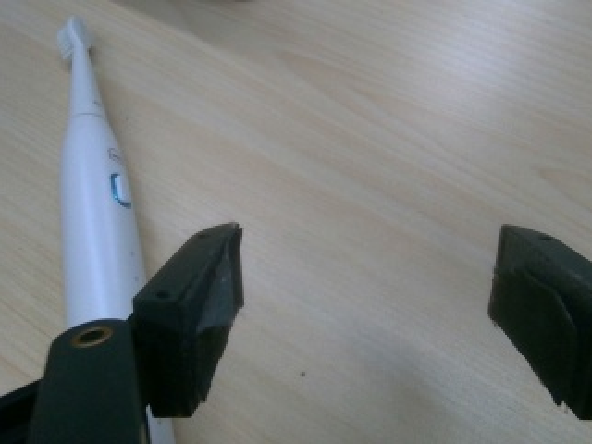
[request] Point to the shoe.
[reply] This image doesn't seem to have a shoe in it.
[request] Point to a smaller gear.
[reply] The camera can't see the smaller gear from here.
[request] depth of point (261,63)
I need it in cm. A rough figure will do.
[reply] The depth is 22 cm.
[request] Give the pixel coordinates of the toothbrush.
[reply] (98,202)
